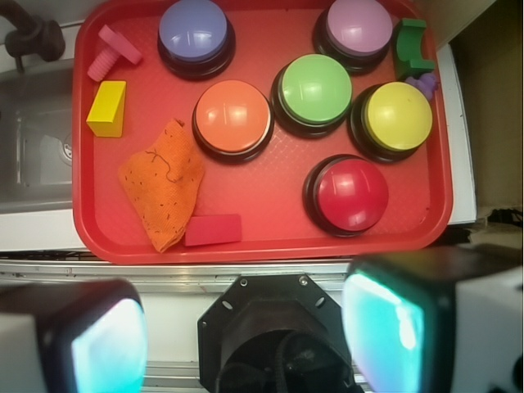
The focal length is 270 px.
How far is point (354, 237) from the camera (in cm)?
30.2
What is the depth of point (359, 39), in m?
0.281
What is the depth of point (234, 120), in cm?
26.5
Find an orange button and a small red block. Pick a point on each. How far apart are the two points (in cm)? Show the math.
Orange button: pixel (232, 118), depth ≈ 26.5 cm
Small red block: pixel (213, 229), depth ≈ 28.4 cm
Gap in the image plane ≈ 11.3 cm
Depth gap = 28.4 − 26.5 = 1.9 cm
Total distance = √(gap in the image plane² + depth gap²) = √(11.3² + 1.9²) = 11.5 cm
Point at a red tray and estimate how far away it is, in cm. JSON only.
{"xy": [271, 232], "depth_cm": 29.7}
